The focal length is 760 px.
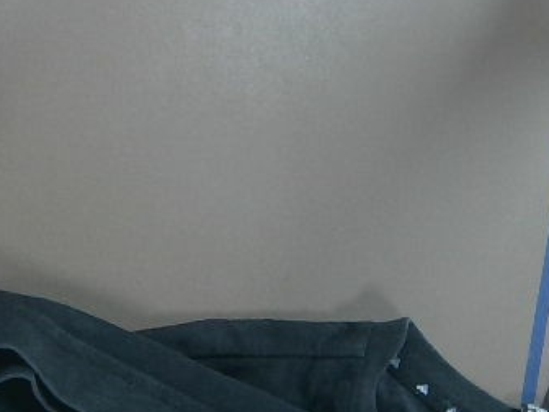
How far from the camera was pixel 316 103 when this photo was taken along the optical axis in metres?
0.355

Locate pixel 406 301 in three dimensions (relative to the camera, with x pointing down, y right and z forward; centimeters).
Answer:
(4.5, 6.2, 37.0)

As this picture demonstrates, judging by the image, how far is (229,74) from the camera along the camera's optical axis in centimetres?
33.2

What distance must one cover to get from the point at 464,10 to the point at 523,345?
0.179 m

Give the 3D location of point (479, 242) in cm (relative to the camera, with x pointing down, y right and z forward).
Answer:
(1.9, 10.4, 40.1)

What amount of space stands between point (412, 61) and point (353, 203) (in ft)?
0.279

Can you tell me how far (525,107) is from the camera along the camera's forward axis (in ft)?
1.416

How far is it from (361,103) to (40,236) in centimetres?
16.9

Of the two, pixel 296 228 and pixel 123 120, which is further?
pixel 296 228

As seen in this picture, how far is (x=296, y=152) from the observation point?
13.63 inches

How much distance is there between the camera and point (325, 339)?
0.336 m

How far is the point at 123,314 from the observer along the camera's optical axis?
294 millimetres

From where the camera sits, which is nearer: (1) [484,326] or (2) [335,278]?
(2) [335,278]

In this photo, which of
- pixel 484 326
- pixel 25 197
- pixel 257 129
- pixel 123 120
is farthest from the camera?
pixel 484 326

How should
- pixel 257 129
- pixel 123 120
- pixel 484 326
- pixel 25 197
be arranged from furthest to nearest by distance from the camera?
pixel 484 326 → pixel 257 129 → pixel 123 120 → pixel 25 197

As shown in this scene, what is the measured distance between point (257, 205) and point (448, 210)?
112 mm

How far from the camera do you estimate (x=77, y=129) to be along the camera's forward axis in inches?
11.48

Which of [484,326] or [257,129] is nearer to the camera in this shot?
[257,129]

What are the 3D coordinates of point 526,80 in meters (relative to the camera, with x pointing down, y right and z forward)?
(-0.069, 0.139, 0.435)

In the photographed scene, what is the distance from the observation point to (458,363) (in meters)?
0.384

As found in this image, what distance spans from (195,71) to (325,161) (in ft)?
0.247

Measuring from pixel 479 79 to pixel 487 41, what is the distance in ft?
0.077

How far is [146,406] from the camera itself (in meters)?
0.285
